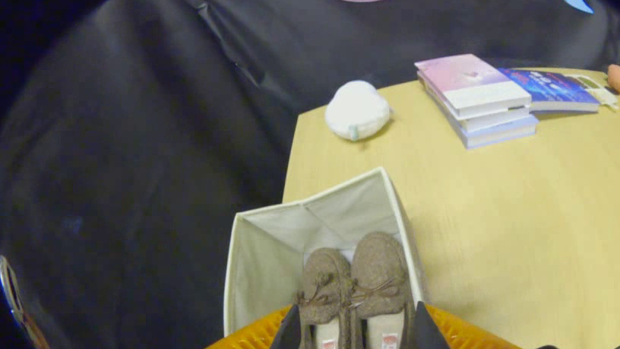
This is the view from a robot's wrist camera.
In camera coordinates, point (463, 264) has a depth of 0.271 m.
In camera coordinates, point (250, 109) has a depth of 0.728 m.
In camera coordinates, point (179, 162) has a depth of 0.483 m.
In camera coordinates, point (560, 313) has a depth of 0.142 m.
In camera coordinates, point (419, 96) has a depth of 0.571 m.
